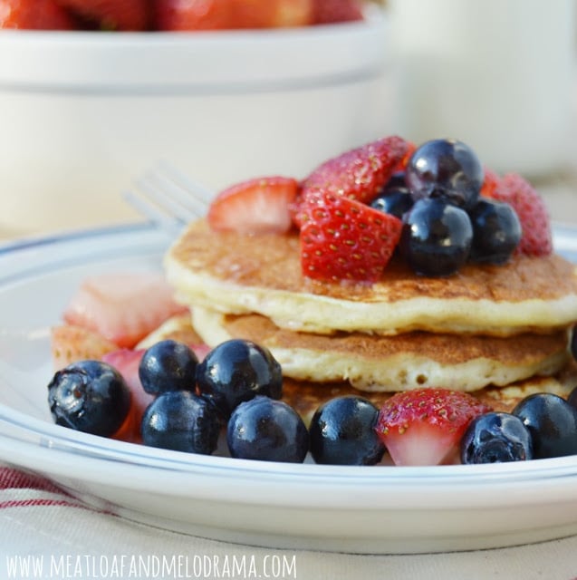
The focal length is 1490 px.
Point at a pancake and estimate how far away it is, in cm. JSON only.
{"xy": [393, 355], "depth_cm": 31.0}
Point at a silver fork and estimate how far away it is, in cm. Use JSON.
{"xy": [168, 197], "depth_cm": 42.2}
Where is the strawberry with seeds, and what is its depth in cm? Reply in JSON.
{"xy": [122, 305], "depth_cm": 36.2}
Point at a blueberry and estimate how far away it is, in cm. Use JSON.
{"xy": [238, 373], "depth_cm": 29.5}
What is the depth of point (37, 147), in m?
0.46
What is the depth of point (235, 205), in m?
0.35
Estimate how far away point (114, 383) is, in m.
0.30
